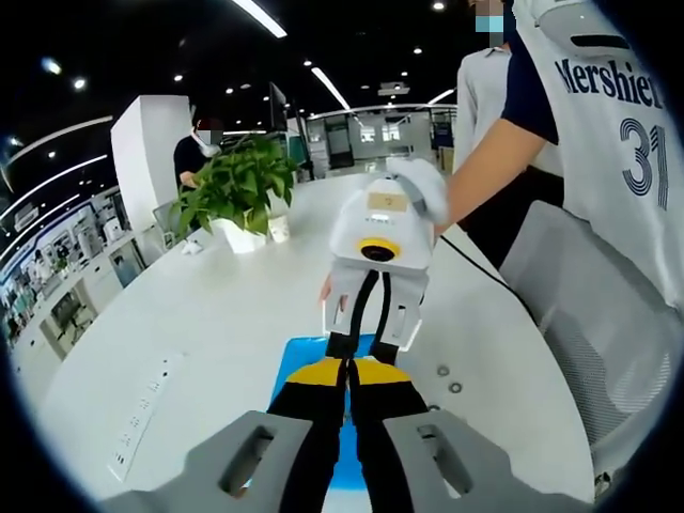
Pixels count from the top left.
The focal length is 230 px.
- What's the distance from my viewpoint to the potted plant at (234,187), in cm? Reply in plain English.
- The potted plant at (234,187) lies at roughly 47.9 cm from the camera.
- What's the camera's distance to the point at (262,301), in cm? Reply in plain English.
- Relative to the camera, the point at (262,301) sits at a depth of 41.0 cm.
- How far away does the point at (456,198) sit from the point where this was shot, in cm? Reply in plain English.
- From where the picture was taken, the point at (456,198) is about 23.7 cm away.
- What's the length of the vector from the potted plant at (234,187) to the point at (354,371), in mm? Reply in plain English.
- As the crow flies, the potted plant at (234,187) to the point at (354,371) is 513 mm.
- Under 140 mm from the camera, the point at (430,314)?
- No
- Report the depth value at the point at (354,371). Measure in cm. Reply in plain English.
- From where the picture was taken, the point at (354,371) is about 10.6 cm away.
